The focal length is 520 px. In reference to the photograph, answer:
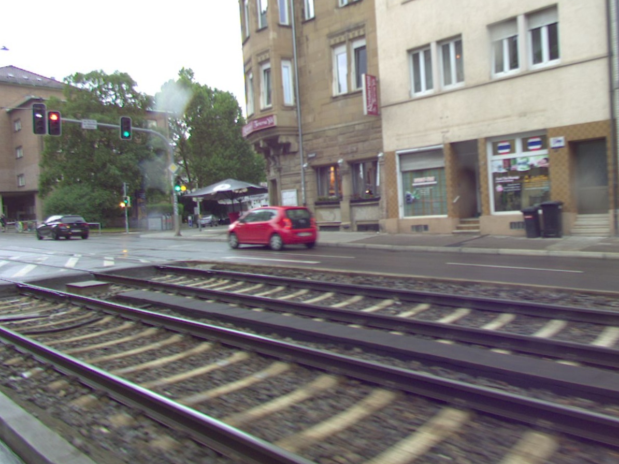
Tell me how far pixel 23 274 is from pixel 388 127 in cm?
1253

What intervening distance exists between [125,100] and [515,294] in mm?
53723

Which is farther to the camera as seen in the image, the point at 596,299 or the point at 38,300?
the point at 38,300

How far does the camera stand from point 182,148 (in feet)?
263

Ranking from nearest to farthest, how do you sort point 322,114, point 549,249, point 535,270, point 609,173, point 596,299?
point 596,299 → point 535,270 → point 549,249 → point 609,173 → point 322,114

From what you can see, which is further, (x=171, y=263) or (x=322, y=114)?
(x=322, y=114)

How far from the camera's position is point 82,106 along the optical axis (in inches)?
2020

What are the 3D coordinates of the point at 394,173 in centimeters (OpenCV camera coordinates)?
(325, -217, 1929)

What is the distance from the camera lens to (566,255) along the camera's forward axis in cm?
1212

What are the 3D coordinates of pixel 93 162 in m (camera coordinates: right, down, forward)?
(-21.23, -6.77, 53.77)

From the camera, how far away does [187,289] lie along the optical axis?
9.55 m

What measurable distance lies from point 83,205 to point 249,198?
1977 centimetres

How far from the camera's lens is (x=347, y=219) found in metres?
21.3

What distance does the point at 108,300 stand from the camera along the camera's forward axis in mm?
9559

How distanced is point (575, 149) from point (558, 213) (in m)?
2.14

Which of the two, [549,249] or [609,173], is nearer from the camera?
[549,249]

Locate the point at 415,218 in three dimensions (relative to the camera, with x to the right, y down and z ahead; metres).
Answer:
(3.99, -0.48, 18.99)

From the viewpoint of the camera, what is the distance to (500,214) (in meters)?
16.4

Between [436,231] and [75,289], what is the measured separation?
1169 cm

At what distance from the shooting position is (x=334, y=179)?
78.4 ft

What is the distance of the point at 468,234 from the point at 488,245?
8.92 ft

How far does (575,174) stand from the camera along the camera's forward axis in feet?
48.5

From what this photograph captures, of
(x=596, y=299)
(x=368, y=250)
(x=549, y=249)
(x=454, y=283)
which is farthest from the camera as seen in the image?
(x=368, y=250)
